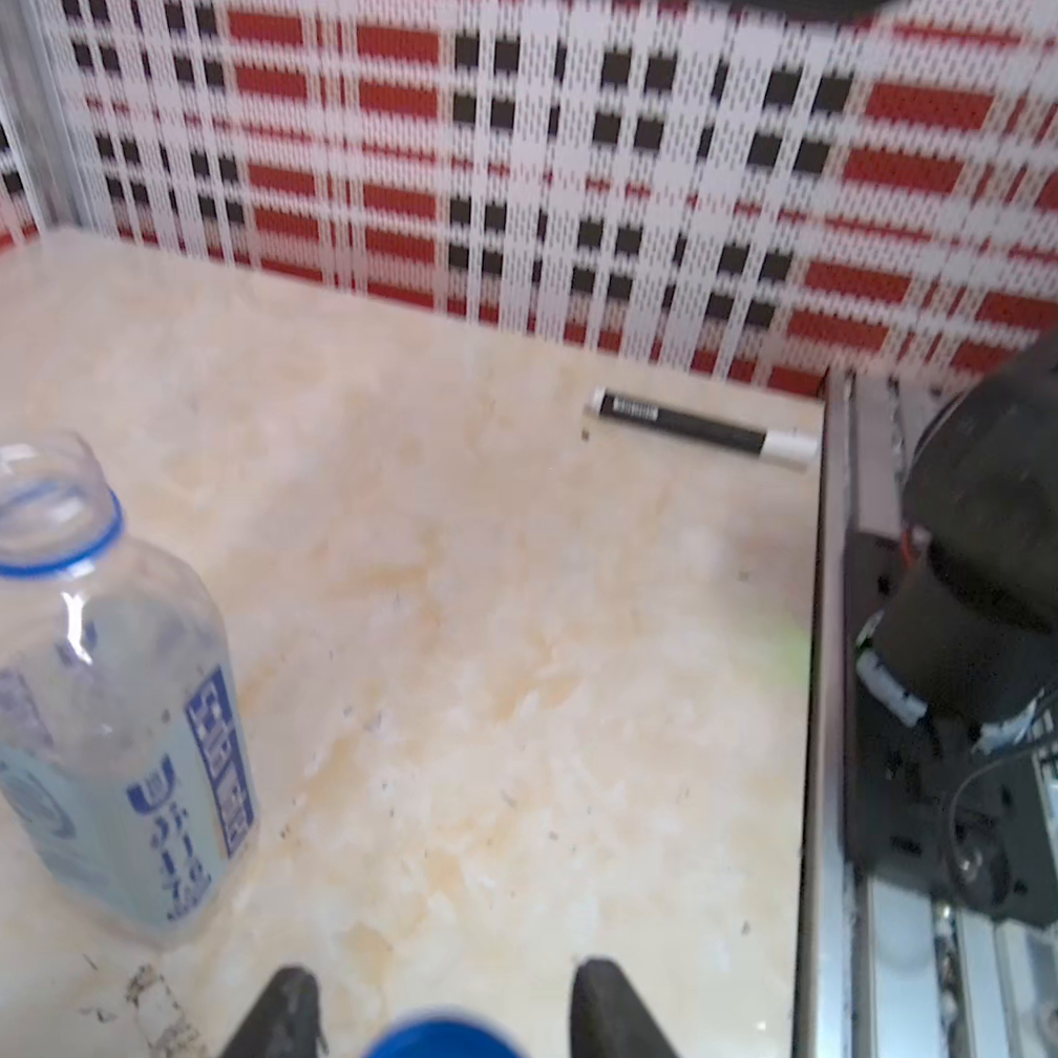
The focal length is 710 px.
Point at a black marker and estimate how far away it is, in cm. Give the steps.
Pixel: (789, 447)
Edges: (590, 403), (816, 452)
Size in the image = √((816 − 590)² + (452 − 403)²) = 231 px
Actual size ≈ 14.3 cm
Depth = focal length × actual size / size in the image = 710 × 14.3 / 231 = 44.0 cm
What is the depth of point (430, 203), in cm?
58.5
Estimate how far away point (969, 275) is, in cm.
47.6
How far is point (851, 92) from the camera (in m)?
0.443
